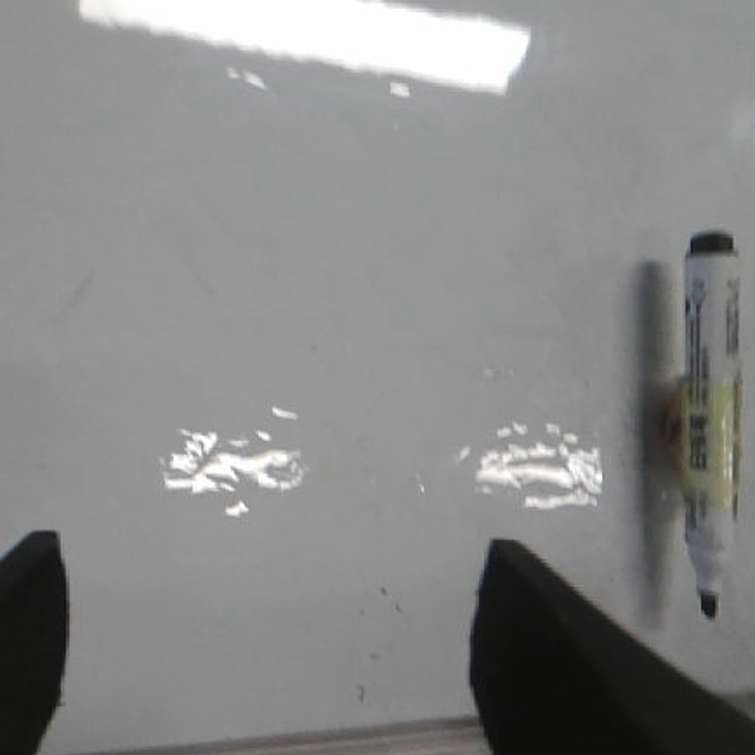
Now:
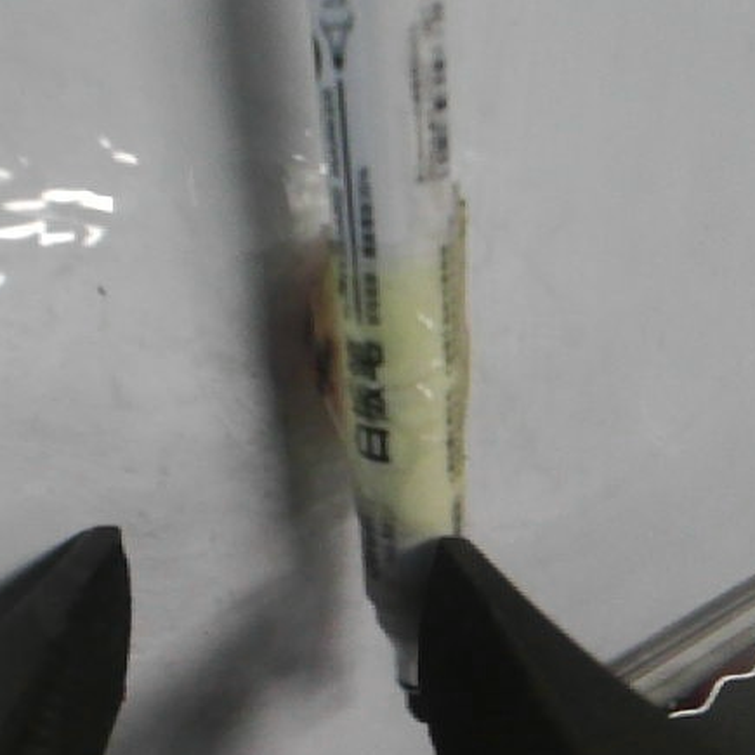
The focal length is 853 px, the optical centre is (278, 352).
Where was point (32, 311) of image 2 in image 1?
[563, 385]
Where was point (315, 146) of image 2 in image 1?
[678, 345]
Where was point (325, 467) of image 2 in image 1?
[661, 492]
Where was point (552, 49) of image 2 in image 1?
out of view
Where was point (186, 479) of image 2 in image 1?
[605, 474]
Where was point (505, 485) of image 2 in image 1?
[749, 539]
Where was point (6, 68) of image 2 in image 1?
[572, 300]
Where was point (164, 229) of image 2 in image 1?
[611, 366]
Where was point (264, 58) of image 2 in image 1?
[656, 308]
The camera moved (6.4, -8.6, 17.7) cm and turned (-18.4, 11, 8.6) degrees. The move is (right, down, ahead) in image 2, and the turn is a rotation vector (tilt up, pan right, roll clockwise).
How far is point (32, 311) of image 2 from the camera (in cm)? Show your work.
Same point in image 1: (563, 385)
Lens distortion: small
Corrected for the turn = (563, 385) rotated by (18.4, -11, -8.6) degrees = (379, 78)
Disparity in x = 379 - 32 = 347 px
Pixels from centre = 379 - 278 = 101 px
Depth = (focal length × move right - pixels from centre × move ahead) / disparity = (853 × 6.4 - 101 × 17.7) / 347 = (5459.2 - 1787.7) / 347 = 3671.5 / 347 = 10.6 cm
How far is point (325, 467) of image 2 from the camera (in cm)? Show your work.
Same point in image 1: (661, 492)
Lens distortion: small
Corrected for the turn = (661, 492) rotated by (18.4, -11, -8.6) degrees = (475, 172)
Disparity in y = 172 - 467 = -295 px
Pixels from centre = 172 - 352 = -180 px
Depth = (focal length × move down - pixels from centre × move ahead) / disparity = (853 × (-8.6) - (-180) × 17.7) / (-295) = (-7335.8 - (-3186)) / (-295) = -4149.8 / (-295) = 14.1 cm
